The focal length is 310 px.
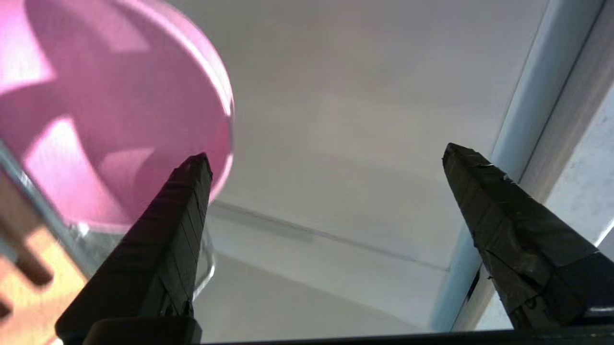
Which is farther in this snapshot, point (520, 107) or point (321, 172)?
point (321, 172)

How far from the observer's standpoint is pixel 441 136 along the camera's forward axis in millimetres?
244

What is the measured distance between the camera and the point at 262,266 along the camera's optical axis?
1.555 feet

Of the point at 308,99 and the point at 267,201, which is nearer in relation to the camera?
the point at 308,99

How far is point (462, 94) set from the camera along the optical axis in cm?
22.0

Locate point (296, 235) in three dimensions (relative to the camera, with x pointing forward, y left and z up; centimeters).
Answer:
(39.3, 1.1, -7.3)

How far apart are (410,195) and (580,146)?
129 millimetres

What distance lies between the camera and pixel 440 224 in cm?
29.6

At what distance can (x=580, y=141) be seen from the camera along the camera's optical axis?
18.4 centimetres

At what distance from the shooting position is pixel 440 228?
299 millimetres

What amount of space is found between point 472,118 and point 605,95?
0.07 m

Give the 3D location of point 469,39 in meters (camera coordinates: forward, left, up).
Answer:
(0.198, -0.105, 0.088)

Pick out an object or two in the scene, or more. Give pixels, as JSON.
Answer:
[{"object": "bowl", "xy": [96, 110]}]

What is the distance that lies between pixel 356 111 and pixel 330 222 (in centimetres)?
14.3

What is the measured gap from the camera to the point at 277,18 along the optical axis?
0.785 ft

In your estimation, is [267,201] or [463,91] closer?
[463,91]

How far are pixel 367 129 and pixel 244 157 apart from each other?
14.5cm

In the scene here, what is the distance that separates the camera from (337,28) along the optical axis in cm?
22.6
